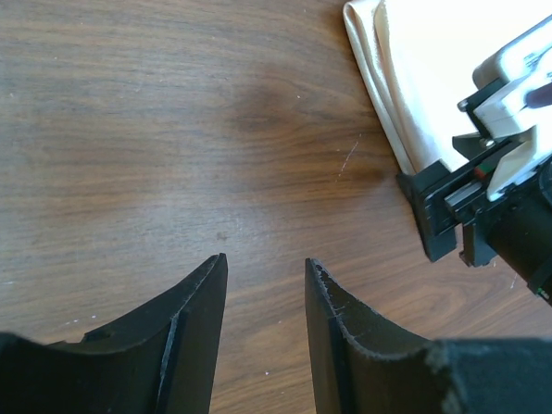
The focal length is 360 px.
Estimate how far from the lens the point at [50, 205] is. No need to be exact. 0.20 m.
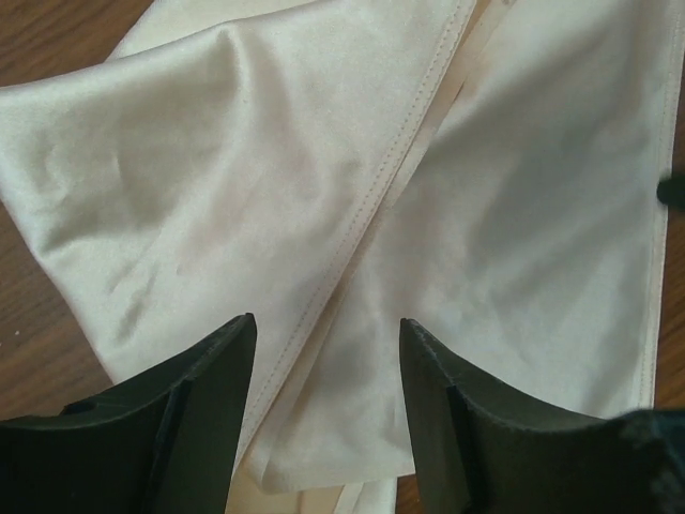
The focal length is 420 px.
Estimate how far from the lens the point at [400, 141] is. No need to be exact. 0.20 m.
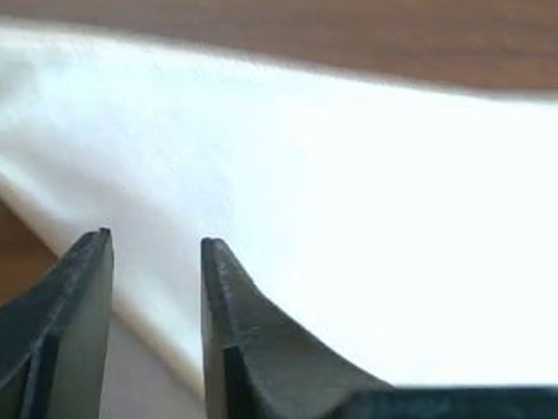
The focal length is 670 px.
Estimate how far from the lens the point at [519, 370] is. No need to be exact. 0.28 m.
